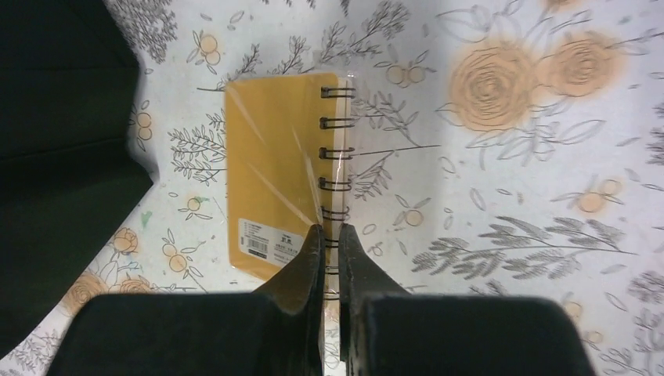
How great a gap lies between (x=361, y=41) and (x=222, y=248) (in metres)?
0.14

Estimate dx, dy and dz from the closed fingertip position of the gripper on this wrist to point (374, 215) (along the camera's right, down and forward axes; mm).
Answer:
(23, -5, 42)

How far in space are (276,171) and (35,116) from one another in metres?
0.10

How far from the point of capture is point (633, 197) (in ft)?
0.55

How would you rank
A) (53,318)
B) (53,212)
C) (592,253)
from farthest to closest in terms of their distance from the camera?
(53,318) > (592,253) > (53,212)

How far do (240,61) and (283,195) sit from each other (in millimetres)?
81

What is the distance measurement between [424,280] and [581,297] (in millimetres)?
83

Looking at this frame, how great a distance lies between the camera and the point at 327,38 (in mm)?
178

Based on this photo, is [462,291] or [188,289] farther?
[188,289]

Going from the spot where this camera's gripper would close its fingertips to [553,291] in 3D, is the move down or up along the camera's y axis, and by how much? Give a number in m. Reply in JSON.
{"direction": "down", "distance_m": 0.036}

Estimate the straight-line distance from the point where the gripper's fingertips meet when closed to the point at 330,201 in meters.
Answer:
0.01

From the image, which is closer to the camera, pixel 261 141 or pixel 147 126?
pixel 261 141

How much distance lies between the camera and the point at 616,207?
171mm

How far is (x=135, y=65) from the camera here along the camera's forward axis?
0.19 m

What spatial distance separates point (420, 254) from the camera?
191mm

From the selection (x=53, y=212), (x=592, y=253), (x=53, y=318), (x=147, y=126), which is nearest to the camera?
(x=53, y=212)

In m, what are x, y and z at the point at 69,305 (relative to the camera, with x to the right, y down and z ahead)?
(-0.190, 0.081, 0.239)

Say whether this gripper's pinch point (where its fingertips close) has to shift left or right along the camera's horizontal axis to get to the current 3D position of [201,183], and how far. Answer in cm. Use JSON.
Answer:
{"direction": "left", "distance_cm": 8.0}

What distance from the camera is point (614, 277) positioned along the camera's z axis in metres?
0.18

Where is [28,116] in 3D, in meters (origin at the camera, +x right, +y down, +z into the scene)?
(-0.122, -0.030, 0.134)

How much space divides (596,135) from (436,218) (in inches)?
3.44

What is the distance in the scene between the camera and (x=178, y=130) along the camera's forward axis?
20.1 cm

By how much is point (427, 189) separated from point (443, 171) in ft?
0.04

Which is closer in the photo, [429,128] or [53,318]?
[429,128]

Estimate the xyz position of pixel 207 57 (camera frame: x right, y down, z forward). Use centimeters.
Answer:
(-7.2, -7.6, 19.0)

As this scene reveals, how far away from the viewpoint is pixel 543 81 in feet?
0.54

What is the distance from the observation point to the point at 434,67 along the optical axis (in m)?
0.17
